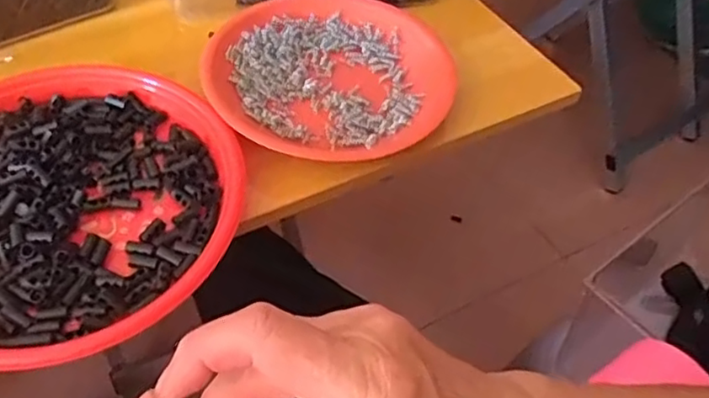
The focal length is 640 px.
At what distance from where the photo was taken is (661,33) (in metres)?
1.294

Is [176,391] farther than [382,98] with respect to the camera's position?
No

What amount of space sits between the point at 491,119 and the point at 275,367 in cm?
35.9

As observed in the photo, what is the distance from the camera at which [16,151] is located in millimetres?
422

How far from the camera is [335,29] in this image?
553 millimetres

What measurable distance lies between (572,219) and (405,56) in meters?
0.675

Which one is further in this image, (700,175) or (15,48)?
(700,175)

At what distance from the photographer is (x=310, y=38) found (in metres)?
0.544

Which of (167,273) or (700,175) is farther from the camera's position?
(700,175)

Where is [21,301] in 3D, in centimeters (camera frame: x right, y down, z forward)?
(-19.9, 6.1, 37.0)

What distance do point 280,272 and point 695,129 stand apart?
2.927ft

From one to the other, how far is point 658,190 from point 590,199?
10.9 centimetres

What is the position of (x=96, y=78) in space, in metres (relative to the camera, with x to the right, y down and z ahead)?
(-0.197, -0.092, 0.471)

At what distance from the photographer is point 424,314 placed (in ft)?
3.603

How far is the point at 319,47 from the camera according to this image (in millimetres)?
542

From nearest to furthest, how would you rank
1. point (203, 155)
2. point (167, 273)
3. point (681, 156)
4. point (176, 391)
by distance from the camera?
point (176, 391)
point (167, 273)
point (203, 155)
point (681, 156)

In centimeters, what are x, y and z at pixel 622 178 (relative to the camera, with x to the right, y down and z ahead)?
(44.4, -3.5, 110.5)

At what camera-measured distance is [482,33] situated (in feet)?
1.869

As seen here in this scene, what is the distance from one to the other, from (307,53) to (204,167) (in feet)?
0.490

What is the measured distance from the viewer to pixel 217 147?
444 millimetres

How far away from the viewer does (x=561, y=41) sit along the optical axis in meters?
1.385

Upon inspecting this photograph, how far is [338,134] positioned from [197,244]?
0.466 feet

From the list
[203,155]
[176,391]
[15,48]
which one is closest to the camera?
[176,391]
